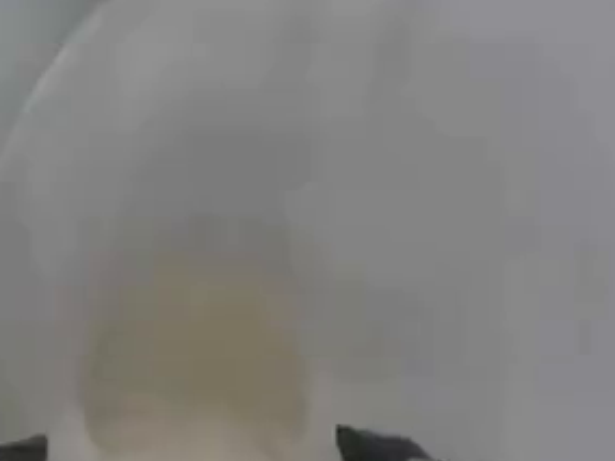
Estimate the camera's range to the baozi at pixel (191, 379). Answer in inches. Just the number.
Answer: 9.6
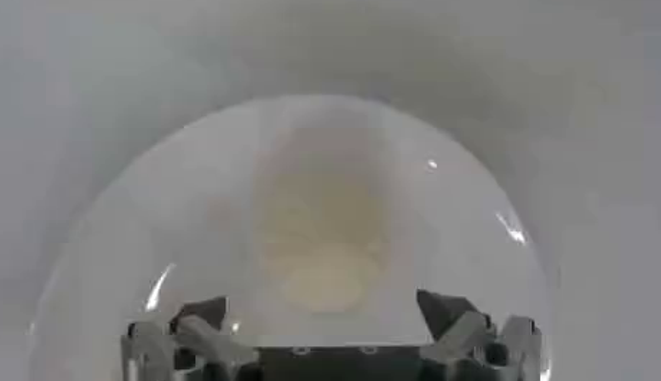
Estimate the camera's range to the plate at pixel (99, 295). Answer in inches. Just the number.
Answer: 9.6
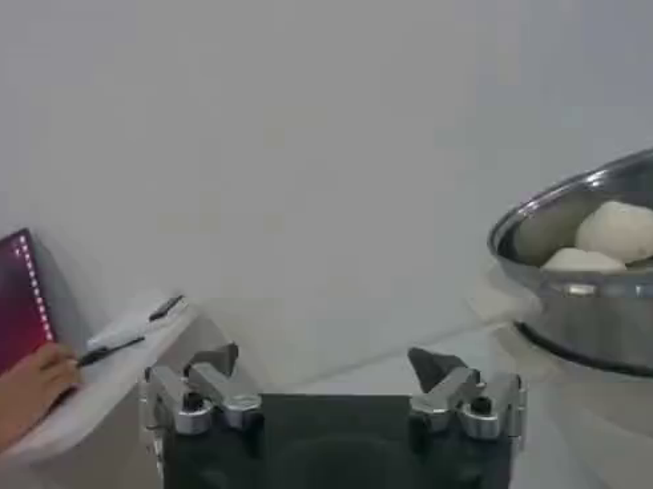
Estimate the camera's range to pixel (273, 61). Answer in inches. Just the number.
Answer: 25.8
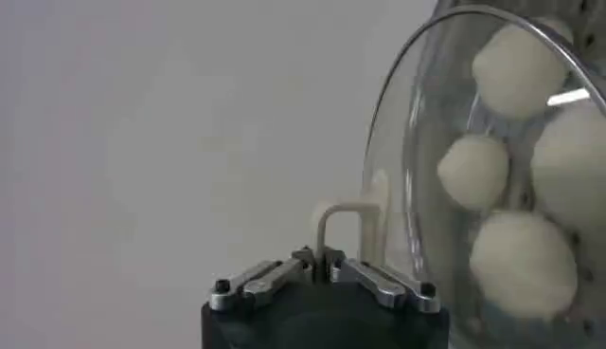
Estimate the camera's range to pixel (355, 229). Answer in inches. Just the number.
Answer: 21.6
